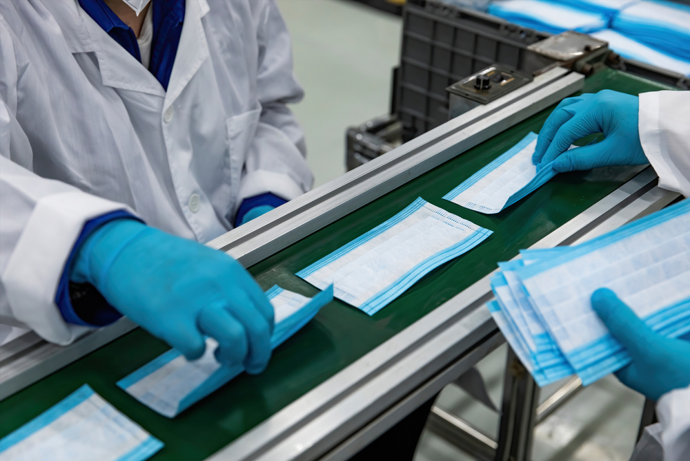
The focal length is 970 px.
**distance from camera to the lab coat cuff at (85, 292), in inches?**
I'd say 31.0 inches.

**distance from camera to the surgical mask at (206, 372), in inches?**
I'd say 29.6 inches.

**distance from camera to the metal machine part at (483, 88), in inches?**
I'd say 42.8 inches.

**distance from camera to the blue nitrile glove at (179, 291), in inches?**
I'd say 28.1 inches.

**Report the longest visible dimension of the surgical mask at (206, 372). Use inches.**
Around 6.8 inches long.

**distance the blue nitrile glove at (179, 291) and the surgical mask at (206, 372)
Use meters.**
Around 0.077 meters.

